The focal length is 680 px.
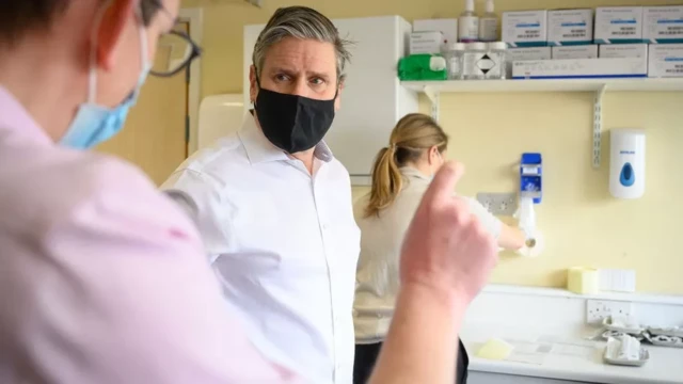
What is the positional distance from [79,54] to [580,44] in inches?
95.7

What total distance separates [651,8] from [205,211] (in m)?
1.97

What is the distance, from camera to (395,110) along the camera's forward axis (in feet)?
8.61

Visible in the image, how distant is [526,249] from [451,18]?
3.27 feet

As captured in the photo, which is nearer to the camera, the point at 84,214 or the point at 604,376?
the point at 84,214

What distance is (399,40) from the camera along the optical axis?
2658mm

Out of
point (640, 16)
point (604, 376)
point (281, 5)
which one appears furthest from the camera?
point (281, 5)

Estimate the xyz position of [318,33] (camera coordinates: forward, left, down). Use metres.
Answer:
(1.63, 0.06, -0.38)

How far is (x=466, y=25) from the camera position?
2.72m

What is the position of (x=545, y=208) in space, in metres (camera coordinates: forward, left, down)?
(2.76, -0.83, 0.07)

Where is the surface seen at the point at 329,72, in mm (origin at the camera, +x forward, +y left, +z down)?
(1673, 30, -296)

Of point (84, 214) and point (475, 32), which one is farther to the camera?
point (475, 32)

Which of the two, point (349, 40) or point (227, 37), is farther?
point (227, 37)

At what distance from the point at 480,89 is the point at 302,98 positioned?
4.33ft

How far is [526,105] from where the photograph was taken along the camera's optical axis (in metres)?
2.78

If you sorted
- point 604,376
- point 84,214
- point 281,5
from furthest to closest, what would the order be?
point 281,5 → point 604,376 → point 84,214

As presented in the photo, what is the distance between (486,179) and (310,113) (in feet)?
4.48

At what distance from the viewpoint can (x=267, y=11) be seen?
3.16 m

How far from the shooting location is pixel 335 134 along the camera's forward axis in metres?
2.69

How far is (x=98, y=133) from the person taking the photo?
2.08ft

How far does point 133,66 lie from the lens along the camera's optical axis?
0.59m

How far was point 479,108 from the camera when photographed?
2846 mm

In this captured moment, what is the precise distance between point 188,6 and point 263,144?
1.88 meters
